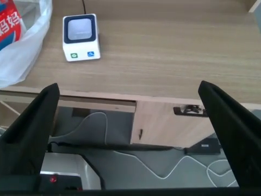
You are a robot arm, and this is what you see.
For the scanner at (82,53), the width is 9 centimetres.
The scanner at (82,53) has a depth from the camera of 46 centimetres.
